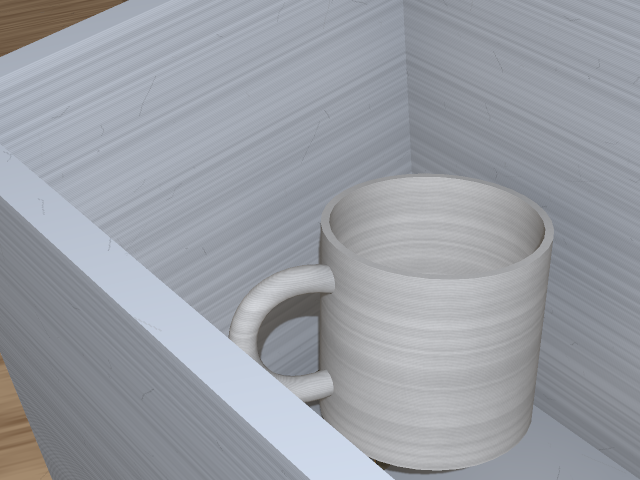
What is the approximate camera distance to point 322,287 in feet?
1.21

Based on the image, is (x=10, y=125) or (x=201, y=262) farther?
(x=201, y=262)

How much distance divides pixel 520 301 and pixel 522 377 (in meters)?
0.03

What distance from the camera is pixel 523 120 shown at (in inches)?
15.67

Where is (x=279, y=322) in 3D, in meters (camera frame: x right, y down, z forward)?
(-0.017, 0.035, 0.460)

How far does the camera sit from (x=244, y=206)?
0.41 m

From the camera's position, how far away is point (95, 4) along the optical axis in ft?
2.74

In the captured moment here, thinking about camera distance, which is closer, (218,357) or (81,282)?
(218,357)

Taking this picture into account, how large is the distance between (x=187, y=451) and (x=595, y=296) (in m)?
0.21

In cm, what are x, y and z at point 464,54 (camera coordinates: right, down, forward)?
(5.4, -7.0, 40.6)

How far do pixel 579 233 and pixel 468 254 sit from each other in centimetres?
4.5

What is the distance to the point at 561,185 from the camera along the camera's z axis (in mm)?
399

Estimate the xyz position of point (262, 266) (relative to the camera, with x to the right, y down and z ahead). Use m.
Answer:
(-0.023, 0.011, 0.436)

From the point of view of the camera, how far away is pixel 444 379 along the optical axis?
0.36 meters

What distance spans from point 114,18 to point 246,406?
0.17 m

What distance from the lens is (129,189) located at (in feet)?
1.22

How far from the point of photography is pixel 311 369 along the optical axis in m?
0.49

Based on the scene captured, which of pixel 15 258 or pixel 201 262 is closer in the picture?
pixel 15 258

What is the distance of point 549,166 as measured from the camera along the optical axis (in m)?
0.40

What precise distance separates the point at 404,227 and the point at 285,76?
77mm

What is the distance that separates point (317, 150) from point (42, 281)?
166 mm

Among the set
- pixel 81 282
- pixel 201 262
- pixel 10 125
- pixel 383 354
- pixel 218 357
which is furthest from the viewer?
pixel 201 262

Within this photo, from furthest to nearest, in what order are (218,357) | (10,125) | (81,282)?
1. (10,125)
2. (81,282)
3. (218,357)
